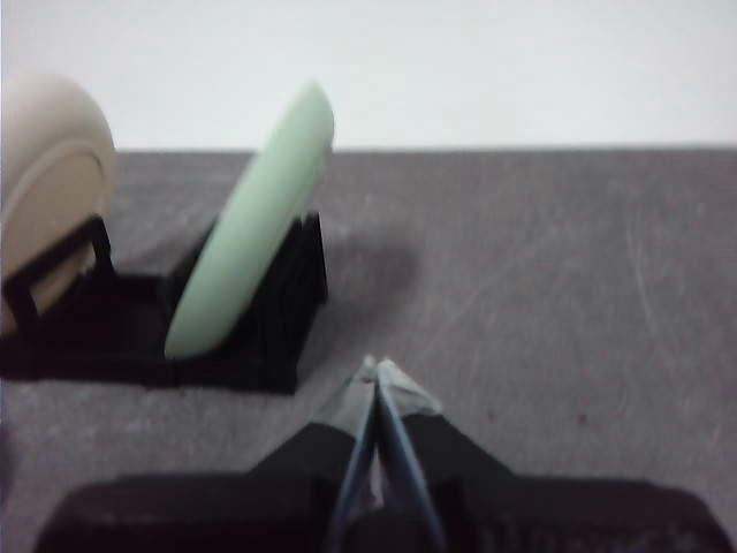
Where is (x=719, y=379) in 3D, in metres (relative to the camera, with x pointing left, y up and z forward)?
(-0.217, -0.066, 0.331)

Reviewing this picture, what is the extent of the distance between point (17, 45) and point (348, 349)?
0.726 meters

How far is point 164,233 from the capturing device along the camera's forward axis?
0.546m

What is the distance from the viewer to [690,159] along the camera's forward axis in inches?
26.27

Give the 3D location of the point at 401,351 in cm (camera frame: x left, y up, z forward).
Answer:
(-1.7, -5.5, 36.7)

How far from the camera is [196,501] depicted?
54mm

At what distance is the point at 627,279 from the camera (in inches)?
17.04

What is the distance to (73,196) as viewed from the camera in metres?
0.366

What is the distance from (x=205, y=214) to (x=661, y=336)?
46.1cm

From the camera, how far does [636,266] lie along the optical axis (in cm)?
45.0

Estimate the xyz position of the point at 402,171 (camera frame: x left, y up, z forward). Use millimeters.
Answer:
(-32, 136, 678)

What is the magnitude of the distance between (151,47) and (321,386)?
24.14 inches

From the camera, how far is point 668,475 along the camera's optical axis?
0.273 meters

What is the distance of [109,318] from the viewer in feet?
1.333

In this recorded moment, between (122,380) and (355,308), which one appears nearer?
(122,380)

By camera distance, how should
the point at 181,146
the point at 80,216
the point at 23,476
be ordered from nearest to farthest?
the point at 23,476, the point at 80,216, the point at 181,146

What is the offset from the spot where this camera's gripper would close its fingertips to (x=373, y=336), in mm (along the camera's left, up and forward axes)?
(3, -20, 249)

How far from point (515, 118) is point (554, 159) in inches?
3.29

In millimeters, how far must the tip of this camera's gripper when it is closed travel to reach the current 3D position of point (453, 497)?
72

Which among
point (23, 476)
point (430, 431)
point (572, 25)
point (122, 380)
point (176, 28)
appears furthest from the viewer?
point (176, 28)

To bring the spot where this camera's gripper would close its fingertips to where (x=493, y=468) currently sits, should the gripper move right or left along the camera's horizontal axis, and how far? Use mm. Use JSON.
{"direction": "right", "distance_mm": 19}

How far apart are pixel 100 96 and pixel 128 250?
1.247 feet

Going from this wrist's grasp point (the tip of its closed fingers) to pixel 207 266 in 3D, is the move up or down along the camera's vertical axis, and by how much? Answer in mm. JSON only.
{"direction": "up", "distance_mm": 30}

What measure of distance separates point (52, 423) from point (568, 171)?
59.3 centimetres

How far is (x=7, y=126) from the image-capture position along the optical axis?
284mm

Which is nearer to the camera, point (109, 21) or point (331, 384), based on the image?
point (331, 384)

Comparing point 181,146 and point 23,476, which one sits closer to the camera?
point 23,476
